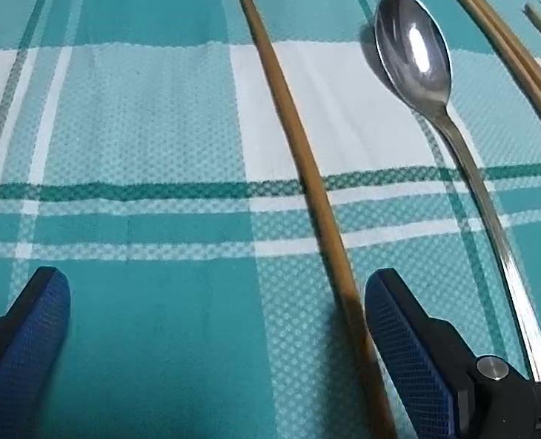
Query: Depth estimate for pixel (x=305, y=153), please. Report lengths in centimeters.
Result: Approximately 16.7 cm.
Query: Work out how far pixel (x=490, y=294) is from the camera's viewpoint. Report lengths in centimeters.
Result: Approximately 15.0 cm.
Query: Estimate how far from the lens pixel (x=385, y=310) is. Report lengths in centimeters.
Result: It's 11.1 cm away.
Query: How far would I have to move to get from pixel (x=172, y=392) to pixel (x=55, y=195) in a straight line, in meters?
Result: About 0.077 m apart.
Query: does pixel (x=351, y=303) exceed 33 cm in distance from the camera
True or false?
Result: False.
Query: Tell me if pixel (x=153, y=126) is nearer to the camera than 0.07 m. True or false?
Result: False.
